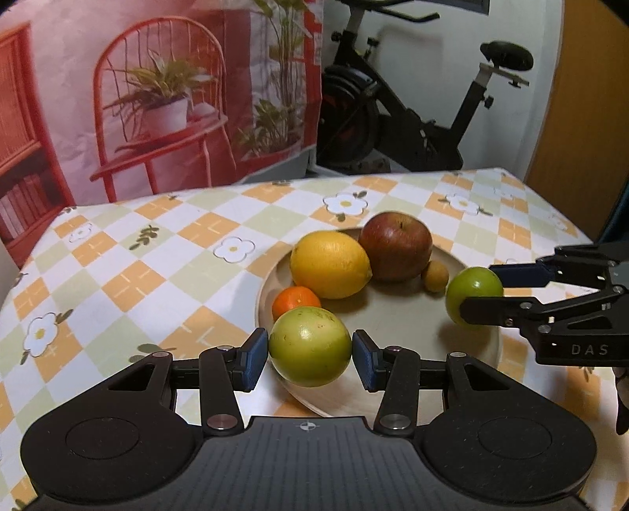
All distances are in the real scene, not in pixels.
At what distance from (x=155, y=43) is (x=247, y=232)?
61.4cm

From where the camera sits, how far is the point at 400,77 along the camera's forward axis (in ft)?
3.87

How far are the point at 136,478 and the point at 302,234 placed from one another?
29.6cm

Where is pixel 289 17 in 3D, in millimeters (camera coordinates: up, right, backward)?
(879, -68, -764)

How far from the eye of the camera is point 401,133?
43.87 inches

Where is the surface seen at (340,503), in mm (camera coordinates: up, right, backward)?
(-40, 5, -38)

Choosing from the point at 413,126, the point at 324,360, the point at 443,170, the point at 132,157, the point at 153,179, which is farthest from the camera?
the point at 443,170

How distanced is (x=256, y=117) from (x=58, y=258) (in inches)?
32.16

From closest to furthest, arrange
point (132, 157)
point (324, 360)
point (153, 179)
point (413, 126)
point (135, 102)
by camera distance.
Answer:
point (324, 360)
point (135, 102)
point (132, 157)
point (153, 179)
point (413, 126)

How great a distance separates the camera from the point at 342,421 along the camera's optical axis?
0.06 metres

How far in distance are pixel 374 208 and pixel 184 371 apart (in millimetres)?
322

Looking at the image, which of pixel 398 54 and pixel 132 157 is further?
pixel 398 54

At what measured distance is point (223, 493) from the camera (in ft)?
0.13

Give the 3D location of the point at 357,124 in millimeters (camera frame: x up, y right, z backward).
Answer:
(627, 218, -1193)

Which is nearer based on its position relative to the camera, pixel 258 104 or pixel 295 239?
pixel 295 239

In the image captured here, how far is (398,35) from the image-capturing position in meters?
1.05

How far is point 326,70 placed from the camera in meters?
1.10

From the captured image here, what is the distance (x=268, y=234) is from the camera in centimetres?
32.0

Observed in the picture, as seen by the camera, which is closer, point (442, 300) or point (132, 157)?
point (442, 300)

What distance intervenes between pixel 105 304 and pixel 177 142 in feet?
2.07

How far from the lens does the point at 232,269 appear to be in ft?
0.92

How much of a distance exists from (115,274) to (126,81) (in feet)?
1.79

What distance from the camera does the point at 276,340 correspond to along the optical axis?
0.14 meters
